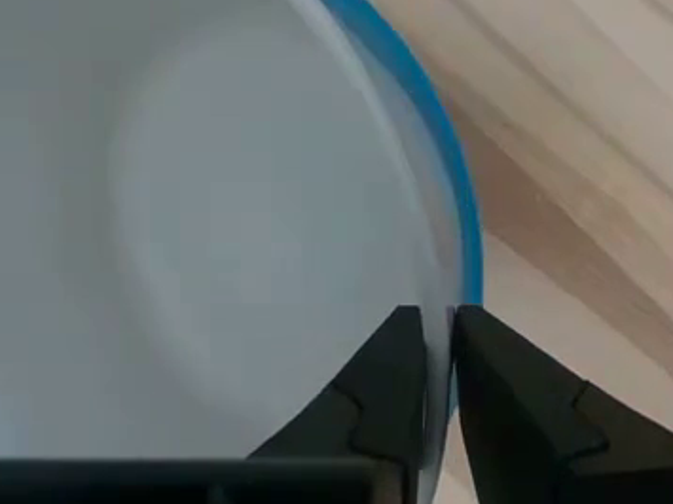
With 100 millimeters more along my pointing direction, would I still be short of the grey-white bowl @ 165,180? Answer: No.
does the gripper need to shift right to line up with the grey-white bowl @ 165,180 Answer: No.
